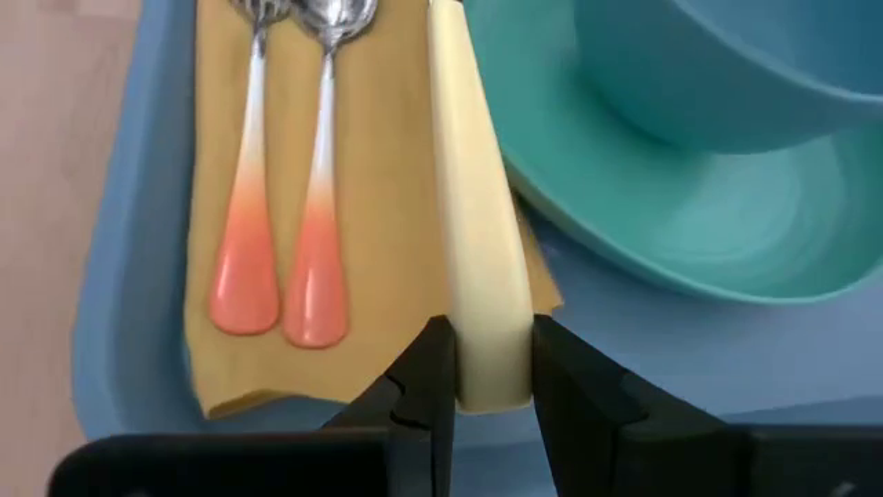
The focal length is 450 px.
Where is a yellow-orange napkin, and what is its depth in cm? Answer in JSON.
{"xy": [373, 207], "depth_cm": 16.9}
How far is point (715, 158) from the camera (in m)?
0.233
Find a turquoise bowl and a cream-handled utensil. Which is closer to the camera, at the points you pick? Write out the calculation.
Turquoise bowl: pixel (747, 69), depth: about 14.8 cm
Cream-handled utensil: pixel (475, 249), depth: about 10.6 cm
Depths: 10.6 < 14.8
Closer: cream-handled utensil
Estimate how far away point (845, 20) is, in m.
0.209
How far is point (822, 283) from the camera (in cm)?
18.9
